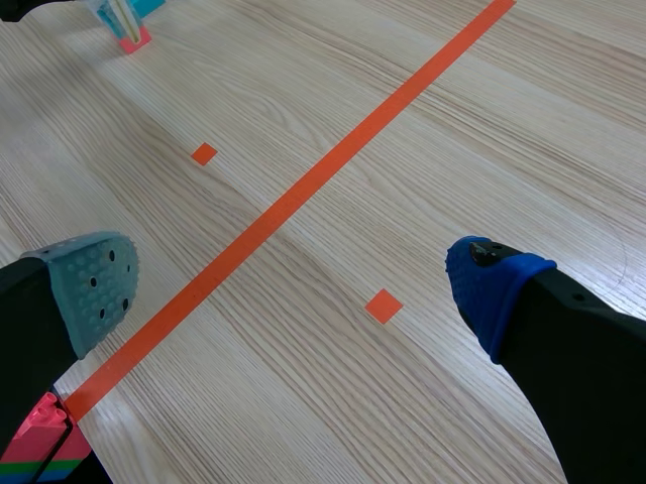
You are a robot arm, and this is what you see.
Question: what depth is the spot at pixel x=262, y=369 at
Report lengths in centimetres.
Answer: The camera is 28.0cm from the spot at pixel x=262, y=369.

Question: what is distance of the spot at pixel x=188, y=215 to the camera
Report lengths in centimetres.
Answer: I'd estimate 34.4cm.

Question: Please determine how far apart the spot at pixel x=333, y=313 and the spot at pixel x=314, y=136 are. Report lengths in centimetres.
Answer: Close to 16.8cm.

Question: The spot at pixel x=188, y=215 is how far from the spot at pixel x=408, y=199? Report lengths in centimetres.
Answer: Best guess: 18.9cm.

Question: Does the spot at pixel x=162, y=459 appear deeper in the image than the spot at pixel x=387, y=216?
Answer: No

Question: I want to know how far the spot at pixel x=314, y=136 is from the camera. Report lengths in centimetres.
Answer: 36.6cm, roughly.

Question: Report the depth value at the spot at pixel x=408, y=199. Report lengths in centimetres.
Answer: It's 32.7cm away.

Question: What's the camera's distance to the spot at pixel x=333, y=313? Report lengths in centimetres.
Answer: The camera is 29.3cm from the spot at pixel x=333, y=313.

